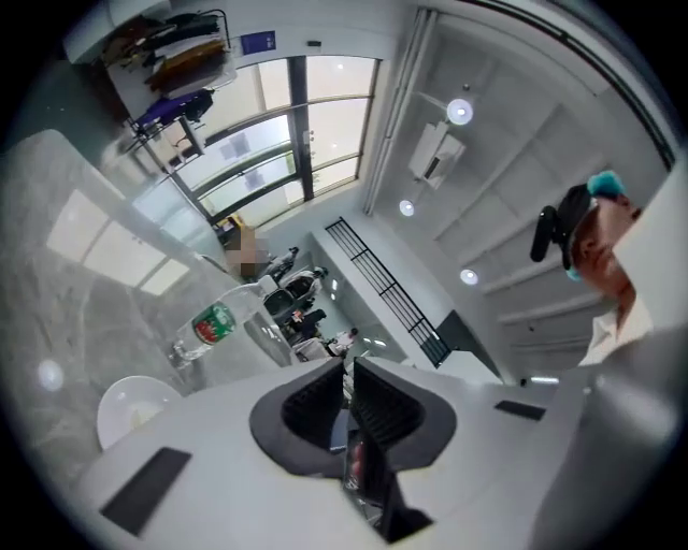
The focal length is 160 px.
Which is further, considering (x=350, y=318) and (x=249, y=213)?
(x=350, y=318)

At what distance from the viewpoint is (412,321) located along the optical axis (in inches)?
200.56

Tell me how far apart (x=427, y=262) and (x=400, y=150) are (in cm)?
390.0

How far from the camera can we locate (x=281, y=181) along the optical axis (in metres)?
3.527

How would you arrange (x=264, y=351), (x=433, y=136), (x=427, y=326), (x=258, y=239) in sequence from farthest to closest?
1. (x=427, y=326)
2. (x=258, y=239)
3. (x=433, y=136)
4. (x=264, y=351)

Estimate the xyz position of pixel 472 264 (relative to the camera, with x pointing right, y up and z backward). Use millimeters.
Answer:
(4245, 287, -4582)

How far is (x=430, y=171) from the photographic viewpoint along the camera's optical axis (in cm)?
311.9

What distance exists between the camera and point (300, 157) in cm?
324.6

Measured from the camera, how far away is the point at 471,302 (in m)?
5.043

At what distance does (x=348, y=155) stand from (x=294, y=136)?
6.237 feet

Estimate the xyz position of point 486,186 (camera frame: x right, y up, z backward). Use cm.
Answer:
(353.1, 217.1, -298.8)

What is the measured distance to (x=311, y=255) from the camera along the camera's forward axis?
6561 millimetres

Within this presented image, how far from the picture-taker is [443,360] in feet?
15.672

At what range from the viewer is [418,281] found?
5.518m

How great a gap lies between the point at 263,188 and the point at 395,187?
14.640 feet

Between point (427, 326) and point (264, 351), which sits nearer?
point (264, 351)

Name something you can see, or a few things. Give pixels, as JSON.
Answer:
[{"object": "plate", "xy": [131, 404]}]

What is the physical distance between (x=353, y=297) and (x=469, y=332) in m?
4.708
